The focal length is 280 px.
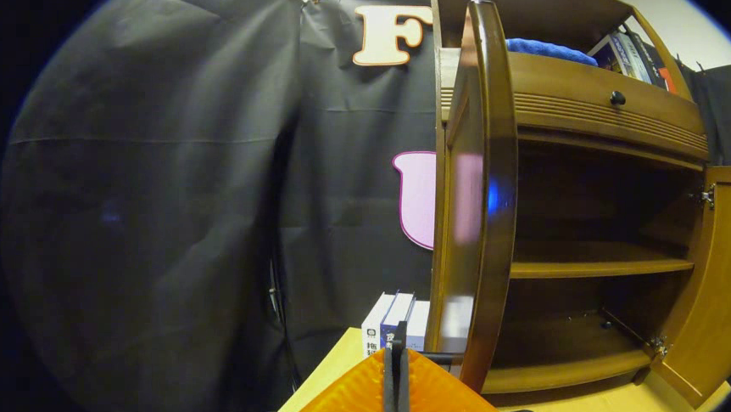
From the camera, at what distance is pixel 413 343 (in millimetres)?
368

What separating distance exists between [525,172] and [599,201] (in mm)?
229

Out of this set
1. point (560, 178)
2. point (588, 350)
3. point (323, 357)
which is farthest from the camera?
point (323, 357)

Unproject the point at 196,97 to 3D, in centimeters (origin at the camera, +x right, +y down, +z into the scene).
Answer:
(-34.2, -24.9, 42.3)

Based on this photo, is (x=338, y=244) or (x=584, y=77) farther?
(x=338, y=244)

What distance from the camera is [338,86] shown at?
73.0cm

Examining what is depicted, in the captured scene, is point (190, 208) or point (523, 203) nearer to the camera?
point (190, 208)

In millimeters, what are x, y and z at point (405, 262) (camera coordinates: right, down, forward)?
(110, 178, 725)

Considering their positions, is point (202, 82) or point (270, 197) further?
point (270, 197)

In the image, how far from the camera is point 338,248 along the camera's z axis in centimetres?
74.3

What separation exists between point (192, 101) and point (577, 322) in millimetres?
1081

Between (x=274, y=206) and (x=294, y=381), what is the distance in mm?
598

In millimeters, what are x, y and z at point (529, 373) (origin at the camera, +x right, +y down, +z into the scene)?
(301, 355, 347)

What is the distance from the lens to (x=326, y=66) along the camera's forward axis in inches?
28.50

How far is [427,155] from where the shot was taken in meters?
0.690

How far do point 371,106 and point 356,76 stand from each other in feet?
0.415

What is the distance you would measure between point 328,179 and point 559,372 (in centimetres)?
75.7

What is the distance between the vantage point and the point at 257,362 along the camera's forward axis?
22.22 inches

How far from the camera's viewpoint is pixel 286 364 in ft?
2.098

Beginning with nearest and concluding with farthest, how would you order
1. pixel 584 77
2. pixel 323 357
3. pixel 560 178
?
pixel 584 77
pixel 560 178
pixel 323 357

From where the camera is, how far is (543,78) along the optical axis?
0.925 feet

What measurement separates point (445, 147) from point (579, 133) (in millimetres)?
196

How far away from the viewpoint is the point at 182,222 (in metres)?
0.404
